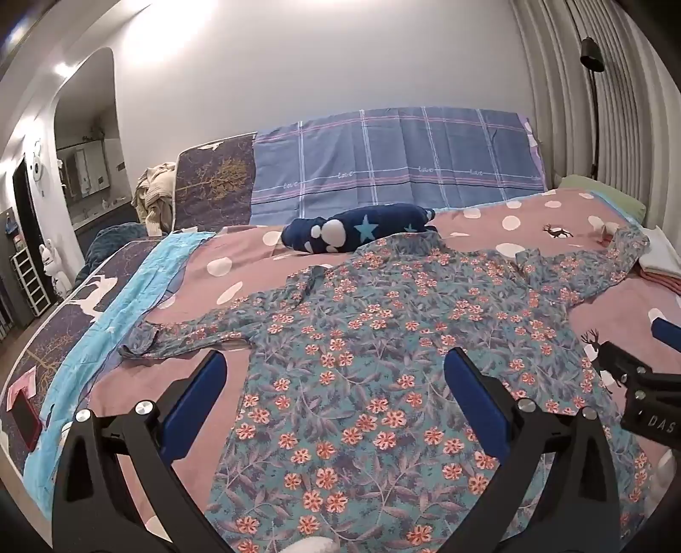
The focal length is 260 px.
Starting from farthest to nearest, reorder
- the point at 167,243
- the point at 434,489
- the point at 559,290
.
1. the point at 167,243
2. the point at 559,290
3. the point at 434,489

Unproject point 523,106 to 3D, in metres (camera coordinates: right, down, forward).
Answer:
(1.158, -1.054, 1.043)

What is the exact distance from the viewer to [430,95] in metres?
1.085

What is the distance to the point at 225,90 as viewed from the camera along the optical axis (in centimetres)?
110.3

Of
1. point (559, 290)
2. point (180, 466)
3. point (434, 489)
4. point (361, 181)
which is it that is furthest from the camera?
point (361, 181)

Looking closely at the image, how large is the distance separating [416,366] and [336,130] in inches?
45.42

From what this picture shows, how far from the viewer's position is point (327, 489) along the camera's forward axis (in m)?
0.165

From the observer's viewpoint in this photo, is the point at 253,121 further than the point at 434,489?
Yes

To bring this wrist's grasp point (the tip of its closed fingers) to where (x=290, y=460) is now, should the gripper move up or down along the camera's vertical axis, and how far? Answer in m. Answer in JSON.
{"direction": "down", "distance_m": 0.134}

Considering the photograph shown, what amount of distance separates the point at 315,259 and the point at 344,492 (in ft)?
1.543

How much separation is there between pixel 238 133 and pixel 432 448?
1525 mm

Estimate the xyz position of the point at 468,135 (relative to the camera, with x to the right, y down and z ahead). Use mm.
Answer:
(645, -692, 1028)

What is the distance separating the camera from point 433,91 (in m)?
1.072

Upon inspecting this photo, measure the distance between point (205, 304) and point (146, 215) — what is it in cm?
107.3

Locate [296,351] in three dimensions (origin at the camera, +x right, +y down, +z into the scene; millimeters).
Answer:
(-50, 94, 319)

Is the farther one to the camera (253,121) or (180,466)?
(253,121)

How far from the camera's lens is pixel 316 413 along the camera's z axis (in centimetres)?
24.0

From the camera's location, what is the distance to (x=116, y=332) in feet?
1.352

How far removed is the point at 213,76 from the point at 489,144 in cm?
155.5

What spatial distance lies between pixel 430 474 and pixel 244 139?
1443mm

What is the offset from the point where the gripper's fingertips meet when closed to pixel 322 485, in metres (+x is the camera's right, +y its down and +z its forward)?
(-0.012, 0.142, 0.039)

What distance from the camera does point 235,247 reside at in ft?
2.434

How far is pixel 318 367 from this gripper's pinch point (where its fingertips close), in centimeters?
18.1

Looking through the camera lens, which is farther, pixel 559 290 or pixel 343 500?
pixel 559 290

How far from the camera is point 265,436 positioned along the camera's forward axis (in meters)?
0.218

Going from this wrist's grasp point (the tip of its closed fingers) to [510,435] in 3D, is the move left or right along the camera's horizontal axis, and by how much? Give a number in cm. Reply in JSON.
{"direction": "right", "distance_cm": 5.2}

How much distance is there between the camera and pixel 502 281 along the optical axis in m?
0.382
